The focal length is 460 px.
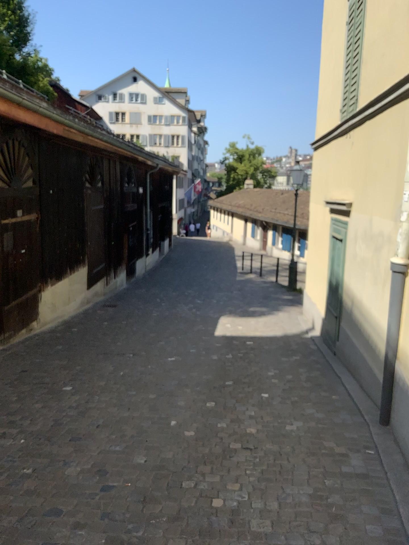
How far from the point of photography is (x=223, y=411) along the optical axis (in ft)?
14.0

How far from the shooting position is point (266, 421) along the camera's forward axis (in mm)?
3984

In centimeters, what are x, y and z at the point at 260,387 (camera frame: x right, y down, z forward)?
(59, 126, 495)

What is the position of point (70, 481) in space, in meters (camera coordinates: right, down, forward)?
(-0.86, 1.34, 2.93)

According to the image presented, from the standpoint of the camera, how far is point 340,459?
3.23 metres

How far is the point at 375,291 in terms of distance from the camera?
4.32 m

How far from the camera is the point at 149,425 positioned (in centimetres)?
390

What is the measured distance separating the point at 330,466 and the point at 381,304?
5.23ft

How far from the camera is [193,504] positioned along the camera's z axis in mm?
2684

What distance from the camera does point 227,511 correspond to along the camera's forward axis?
2615mm

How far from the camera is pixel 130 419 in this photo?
404cm

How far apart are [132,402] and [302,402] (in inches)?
65.5

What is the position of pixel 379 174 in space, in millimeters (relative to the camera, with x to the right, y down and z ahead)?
(1694, -939, 4473)

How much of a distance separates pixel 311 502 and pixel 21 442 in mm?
2212

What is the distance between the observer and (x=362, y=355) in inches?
183
